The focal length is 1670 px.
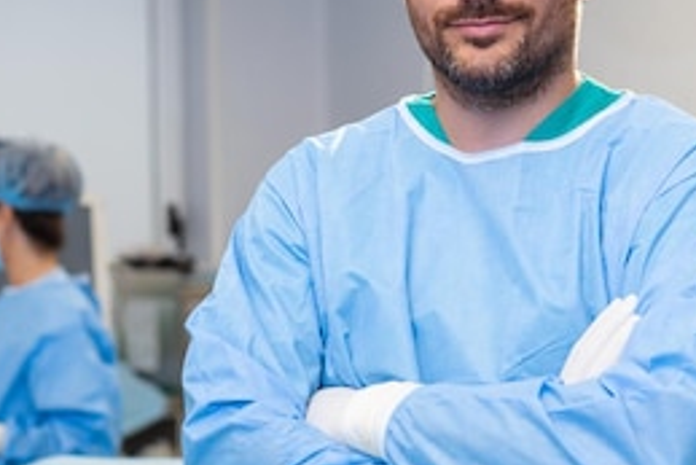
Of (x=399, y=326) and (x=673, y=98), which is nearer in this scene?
(x=399, y=326)

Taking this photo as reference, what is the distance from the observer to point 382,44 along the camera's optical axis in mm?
5488

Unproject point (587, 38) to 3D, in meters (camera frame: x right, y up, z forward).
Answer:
(0.69, 0.56, 4.79)

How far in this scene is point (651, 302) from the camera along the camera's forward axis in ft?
4.27

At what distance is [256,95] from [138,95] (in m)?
0.40

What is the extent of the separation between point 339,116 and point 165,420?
1.40 meters

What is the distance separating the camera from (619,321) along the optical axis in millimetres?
1310

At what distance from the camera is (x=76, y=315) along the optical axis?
317 centimetres

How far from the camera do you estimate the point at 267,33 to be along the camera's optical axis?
569 centimetres

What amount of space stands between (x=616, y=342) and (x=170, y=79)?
4.40 metres

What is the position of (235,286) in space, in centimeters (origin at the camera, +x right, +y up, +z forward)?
(-10, -5, 147)

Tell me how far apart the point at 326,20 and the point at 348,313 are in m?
4.45

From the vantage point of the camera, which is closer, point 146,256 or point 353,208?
point 353,208

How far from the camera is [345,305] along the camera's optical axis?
1441 millimetres

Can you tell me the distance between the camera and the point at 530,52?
140 centimetres

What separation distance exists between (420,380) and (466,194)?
0.17 meters

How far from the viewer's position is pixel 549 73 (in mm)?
1427

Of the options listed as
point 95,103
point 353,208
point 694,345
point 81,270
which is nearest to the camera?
point 694,345

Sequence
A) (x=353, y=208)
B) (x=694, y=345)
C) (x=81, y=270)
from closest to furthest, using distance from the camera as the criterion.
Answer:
1. (x=694, y=345)
2. (x=353, y=208)
3. (x=81, y=270)

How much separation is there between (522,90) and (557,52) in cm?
4

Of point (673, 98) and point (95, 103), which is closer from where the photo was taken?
point (673, 98)

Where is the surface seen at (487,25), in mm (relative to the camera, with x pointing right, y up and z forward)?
(117, 174, 1391)

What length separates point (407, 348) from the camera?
1.41 m
